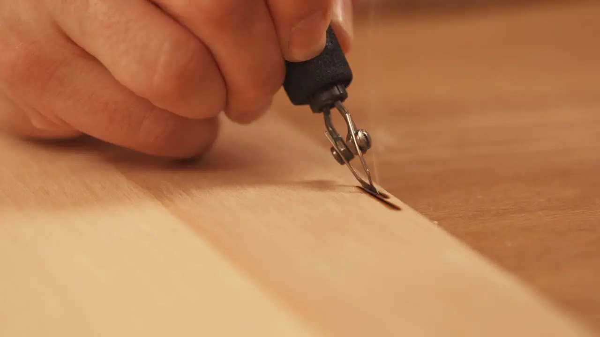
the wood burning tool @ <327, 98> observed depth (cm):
27.1
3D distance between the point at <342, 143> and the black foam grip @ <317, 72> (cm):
2.2
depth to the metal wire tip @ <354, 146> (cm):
27.0
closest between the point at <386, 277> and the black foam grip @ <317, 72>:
point at <386, 277>
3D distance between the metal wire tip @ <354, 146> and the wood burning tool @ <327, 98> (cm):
1.6
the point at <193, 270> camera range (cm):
21.7
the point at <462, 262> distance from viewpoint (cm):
21.7
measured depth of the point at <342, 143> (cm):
27.3
